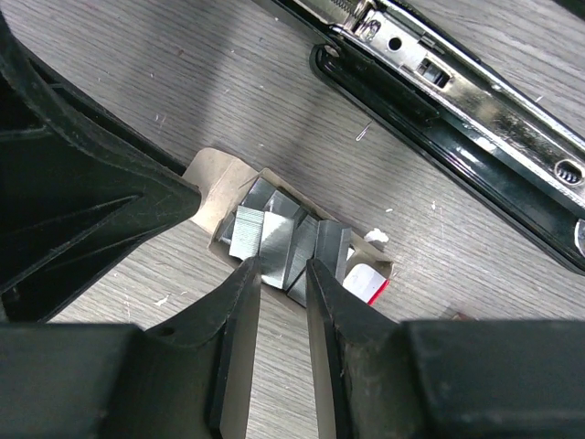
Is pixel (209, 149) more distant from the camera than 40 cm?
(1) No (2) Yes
1
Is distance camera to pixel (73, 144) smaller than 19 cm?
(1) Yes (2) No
1
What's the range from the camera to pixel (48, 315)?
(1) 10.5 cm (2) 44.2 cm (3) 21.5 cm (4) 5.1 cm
1
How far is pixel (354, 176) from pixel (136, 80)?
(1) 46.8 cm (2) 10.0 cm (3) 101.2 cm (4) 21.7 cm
2
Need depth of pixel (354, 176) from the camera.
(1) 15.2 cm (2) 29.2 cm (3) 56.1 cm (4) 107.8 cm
1
